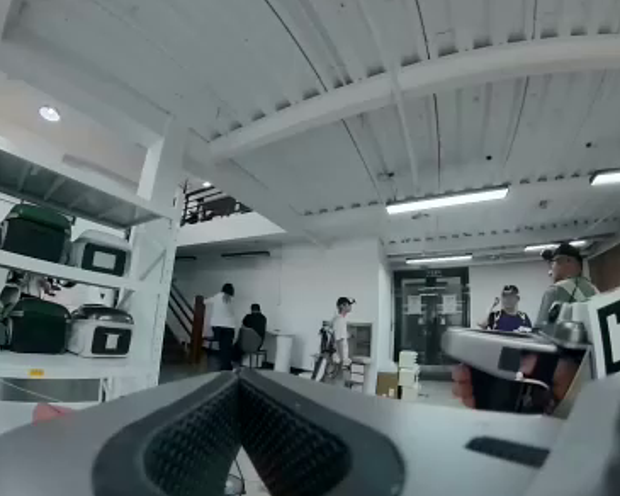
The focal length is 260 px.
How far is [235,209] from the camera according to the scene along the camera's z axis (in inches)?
195.74

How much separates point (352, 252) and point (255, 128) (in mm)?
3286

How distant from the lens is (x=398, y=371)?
4.177 m

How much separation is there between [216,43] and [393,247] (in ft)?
15.641

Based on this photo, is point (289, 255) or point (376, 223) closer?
point (376, 223)

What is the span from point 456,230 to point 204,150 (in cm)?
430.7

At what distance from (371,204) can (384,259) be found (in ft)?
6.291

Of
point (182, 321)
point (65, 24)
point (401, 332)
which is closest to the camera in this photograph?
point (65, 24)

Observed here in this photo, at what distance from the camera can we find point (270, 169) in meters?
2.730

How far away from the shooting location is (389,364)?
4.322 m

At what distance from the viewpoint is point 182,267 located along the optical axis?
221.63 inches

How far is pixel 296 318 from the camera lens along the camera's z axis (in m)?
4.733

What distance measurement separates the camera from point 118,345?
102.9cm

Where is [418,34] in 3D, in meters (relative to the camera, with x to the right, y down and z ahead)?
(0.739, -1.251, 1.309)

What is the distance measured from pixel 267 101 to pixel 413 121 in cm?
119.7

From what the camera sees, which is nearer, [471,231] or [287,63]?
[287,63]

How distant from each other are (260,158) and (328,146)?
69.7 centimetres

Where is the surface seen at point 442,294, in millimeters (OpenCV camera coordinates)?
(3088, 1060, 5958)

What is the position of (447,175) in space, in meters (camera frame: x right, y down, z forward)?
(1.555, -0.774, 2.813)

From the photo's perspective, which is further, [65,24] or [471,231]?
[471,231]

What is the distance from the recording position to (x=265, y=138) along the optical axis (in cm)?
192.0

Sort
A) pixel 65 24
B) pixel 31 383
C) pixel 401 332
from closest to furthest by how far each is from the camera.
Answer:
pixel 65 24 → pixel 31 383 → pixel 401 332

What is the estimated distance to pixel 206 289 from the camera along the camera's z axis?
527.9 cm
